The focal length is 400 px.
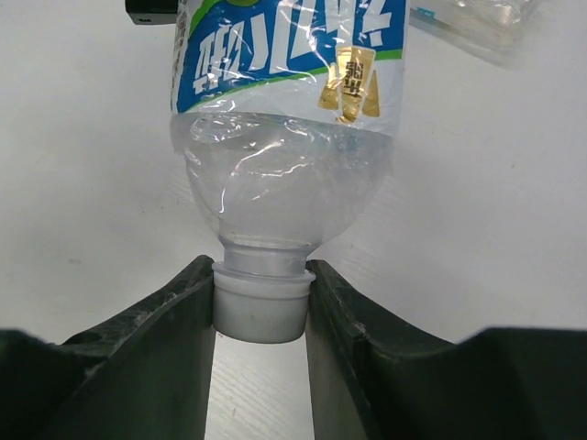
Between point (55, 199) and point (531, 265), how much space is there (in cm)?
39.9

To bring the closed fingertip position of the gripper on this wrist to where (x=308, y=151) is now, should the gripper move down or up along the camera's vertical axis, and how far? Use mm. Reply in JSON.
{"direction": "up", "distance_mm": 34}

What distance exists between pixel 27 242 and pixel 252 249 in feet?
1.04

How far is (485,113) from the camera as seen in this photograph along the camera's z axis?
0.34 m

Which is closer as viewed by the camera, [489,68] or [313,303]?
[313,303]

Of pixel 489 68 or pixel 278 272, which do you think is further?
pixel 489 68

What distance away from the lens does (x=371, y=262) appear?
0.32 meters

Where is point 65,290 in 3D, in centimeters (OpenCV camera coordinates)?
(-19.3, 6.0, 32.2)

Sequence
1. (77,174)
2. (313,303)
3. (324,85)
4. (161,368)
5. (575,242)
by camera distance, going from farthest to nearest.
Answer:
1. (77,174)
2. (575,242)
3. (313,303)
4. (324,85)
5. (161,368)

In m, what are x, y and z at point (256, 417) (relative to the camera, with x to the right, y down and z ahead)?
(-0.028, 0.147, 0.292)

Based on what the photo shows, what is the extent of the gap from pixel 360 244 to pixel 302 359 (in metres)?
0.10

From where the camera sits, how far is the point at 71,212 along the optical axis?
1.110 feet

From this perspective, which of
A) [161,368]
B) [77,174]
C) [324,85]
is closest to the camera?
[161,368]

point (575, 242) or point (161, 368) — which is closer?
point (161, 368)

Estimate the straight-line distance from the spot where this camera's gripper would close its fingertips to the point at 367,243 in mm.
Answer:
184

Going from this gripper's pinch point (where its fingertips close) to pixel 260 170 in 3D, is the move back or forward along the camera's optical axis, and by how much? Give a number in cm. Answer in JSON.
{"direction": "back", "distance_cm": 5.0}

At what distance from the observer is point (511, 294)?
304 mm

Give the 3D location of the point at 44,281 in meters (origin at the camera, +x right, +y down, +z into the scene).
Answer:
(-0.214, 0.053, 0.324)

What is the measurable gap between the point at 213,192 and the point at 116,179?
0.914 feet

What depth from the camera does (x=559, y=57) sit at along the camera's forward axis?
348mm

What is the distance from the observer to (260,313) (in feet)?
0.37

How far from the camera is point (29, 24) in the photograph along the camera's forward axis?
39.2cm

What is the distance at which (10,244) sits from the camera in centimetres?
33.4

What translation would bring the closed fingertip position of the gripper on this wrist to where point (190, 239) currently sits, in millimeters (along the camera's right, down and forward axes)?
(-74, -1, 178)

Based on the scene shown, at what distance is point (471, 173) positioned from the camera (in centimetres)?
32.8

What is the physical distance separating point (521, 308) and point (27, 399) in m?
0.33

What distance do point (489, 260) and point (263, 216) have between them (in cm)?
26.1
